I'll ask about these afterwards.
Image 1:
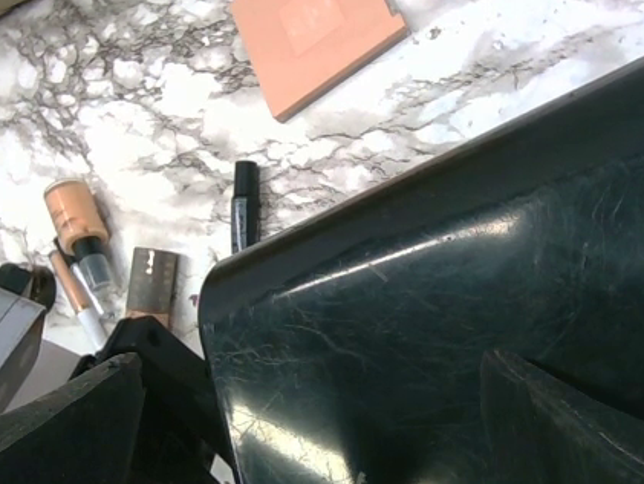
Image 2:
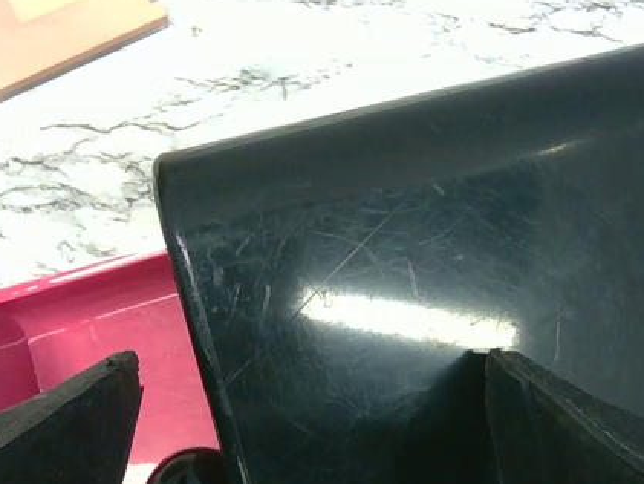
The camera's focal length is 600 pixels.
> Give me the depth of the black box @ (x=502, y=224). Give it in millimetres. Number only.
149
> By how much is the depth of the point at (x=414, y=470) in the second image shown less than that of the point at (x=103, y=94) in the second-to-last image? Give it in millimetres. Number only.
386
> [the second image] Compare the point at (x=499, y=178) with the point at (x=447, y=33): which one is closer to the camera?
point at (x=499, y=178)
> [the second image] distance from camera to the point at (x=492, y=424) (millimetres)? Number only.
141
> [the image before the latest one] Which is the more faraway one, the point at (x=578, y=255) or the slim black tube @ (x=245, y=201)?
slim black tube @ (x=245, y=201)
